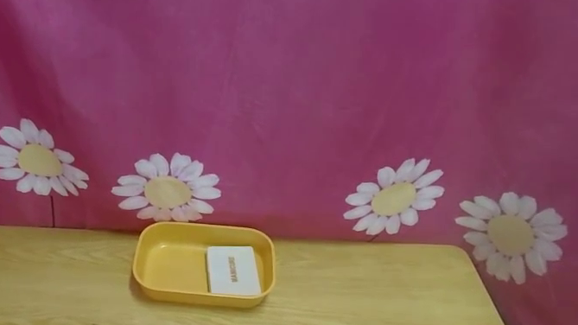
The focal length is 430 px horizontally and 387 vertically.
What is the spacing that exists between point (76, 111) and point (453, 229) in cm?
73.9

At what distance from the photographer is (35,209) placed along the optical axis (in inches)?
29.15

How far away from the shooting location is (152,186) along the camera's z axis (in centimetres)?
69.6

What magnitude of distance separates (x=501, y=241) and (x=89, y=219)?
2.468 ft

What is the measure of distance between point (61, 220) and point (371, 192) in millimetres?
580

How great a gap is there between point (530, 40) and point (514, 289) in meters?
0.473

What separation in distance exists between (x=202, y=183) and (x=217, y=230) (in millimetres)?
113

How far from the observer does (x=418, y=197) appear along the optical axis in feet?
2.791

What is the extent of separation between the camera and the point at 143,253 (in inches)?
28.10

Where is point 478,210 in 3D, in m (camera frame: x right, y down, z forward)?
(0.327, 0.101, 0.874)

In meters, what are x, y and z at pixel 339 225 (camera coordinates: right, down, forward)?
(0.093, 0.132, 0.850)

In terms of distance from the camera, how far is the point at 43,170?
2.225 feet

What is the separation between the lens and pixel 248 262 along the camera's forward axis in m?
0.777

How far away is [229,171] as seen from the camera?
707mm

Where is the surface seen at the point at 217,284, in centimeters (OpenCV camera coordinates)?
(-11.9, 23.3, 72.5)

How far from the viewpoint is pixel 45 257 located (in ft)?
2.395

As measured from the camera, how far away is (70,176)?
669mm
